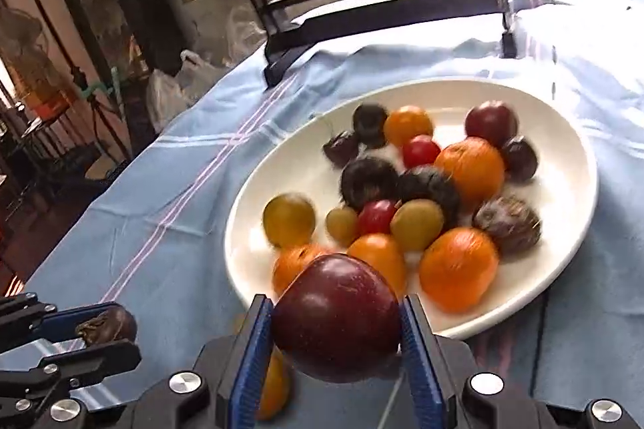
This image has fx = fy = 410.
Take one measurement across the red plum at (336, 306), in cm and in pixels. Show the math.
Actual size: about 4.0 cm
Edge pixels: (336, 252), (336, 383)
Size in the image = 383 - 252 = 131 px
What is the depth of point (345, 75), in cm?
51.0
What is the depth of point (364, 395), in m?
0.20
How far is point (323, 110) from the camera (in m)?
0.46
